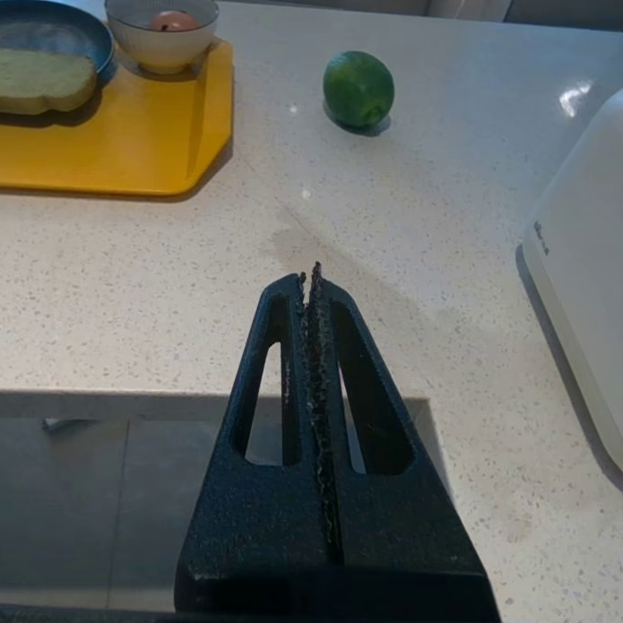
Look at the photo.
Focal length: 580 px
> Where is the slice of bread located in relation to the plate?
The slice of bread is on the plate.
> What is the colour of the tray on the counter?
Yellow-orange.
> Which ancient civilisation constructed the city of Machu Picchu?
Machu Picchu was constructed by the Inca civilisation.
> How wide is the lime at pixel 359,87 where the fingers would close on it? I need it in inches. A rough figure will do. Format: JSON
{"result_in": 3}
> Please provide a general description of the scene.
The photo shows a pale, speckled countertop with a tray holding food and dishes at the upper left, and a round green fruit to the right of the tray. Part of a white object is visible at the right edge. The dark jaws of a gripper extend into the view from the bottom.
